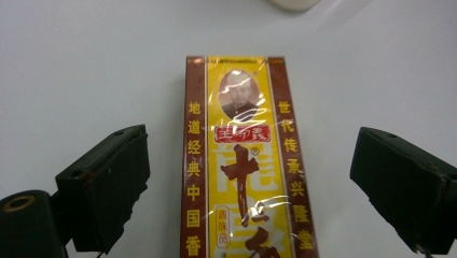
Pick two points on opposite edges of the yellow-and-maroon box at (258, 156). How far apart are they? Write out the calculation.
Actual span ≈ 5.7 cm
Edges: (183, 156), (301, 156)
Span in the image = 301 − 183 = 118 px
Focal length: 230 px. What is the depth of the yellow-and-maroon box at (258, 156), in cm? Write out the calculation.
Distance = focal length × actual span / span in the image = 230 × 5.7 / 118 = 11.1 cm
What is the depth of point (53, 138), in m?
0.135
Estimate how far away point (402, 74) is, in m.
0.170
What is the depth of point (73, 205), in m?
0.060
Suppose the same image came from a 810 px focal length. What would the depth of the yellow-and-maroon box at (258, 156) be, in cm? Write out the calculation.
Distance = focal length × actual span / span in the image = 810 × 5.7 / 118 = 39.1 cm
